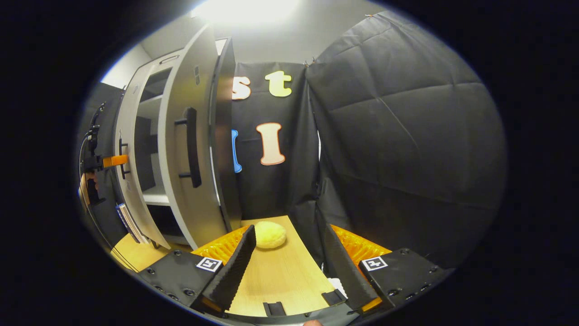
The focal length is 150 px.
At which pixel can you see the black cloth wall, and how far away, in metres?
(398, 149), 0.381 metres

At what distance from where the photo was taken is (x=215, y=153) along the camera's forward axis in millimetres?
398

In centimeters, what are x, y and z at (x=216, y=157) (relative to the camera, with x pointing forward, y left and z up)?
(40.4, 22.4, 3.2)

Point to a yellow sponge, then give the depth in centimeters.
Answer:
[270,234], 61.8 centimeters

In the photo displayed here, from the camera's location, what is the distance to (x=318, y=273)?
0.403 meters

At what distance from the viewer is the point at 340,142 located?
730 millimetres

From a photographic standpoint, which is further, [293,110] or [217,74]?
[293,110]

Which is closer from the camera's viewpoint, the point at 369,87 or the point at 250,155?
the point at 369,87

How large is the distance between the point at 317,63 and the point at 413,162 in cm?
98.9

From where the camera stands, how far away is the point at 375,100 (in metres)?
0.423

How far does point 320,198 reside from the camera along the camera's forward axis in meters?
1.029

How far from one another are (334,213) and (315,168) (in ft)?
1.269

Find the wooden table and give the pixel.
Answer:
(280, 280)

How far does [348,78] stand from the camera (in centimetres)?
52.8

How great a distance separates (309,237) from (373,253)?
116.6cm

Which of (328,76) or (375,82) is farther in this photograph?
(328,76)

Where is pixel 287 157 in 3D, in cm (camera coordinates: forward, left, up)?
(106.2, 2.2, 7.6)

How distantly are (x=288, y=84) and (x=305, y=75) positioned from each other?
0.192 m

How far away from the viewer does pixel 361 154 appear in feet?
1.913

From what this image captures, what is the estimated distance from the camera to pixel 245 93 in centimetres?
91.6
